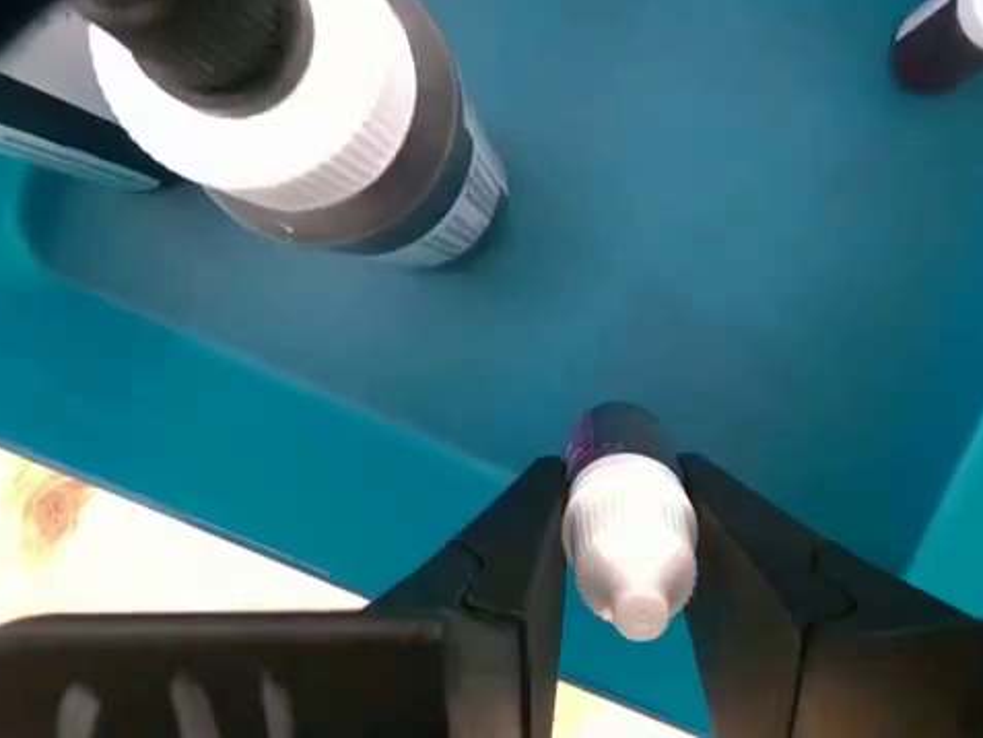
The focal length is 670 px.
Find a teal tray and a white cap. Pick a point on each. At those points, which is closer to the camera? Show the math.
Teal tray: at (878, 275), depth: about 16.4 cm
White cap: at (631, 522), depth: about 8.2 cm
Compare the depths: 8.2 < 16.4
Closer to the camera: white cap
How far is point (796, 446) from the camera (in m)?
0.167
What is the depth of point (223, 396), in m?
0.150
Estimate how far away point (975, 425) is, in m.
0.167
